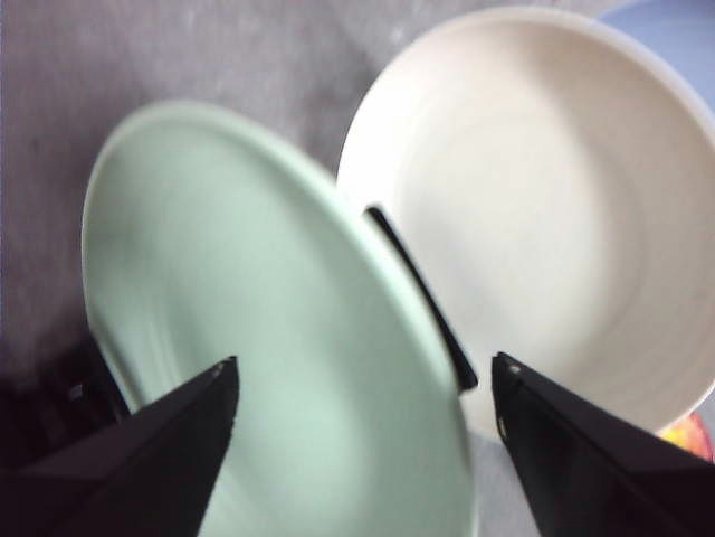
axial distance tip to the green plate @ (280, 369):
2.3 in
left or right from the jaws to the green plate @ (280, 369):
Left
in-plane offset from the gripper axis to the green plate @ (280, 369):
Left by 1.3 in and down by 1.2 in
